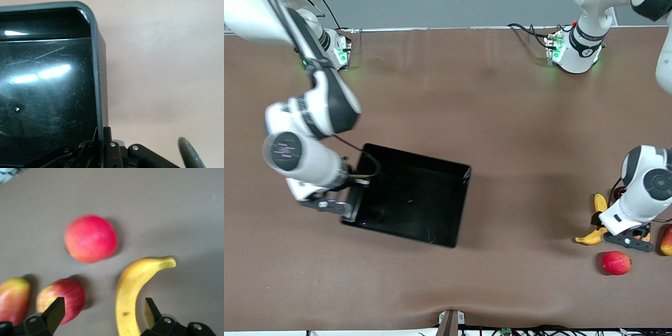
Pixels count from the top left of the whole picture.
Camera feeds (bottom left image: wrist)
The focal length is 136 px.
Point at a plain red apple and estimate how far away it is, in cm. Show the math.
Location: (91, 238)
Opposite edges: (66, 246), (114, 230)
Size in pixels = √((114 − 66)² + (246 − 230)²) = 51 px
Physical size ≈ 7.1 cm
Depth = focal length × physical size / size in pixels = 136 × 7.1 / 51 = 18.9 cm
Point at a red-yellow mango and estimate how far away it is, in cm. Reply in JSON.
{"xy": [12, 299], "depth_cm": 24.4}
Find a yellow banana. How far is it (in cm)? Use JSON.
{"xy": [131, 301], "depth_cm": 20.7}
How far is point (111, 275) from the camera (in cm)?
24.9
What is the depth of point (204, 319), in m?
0.216
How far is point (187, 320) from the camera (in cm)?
22.2
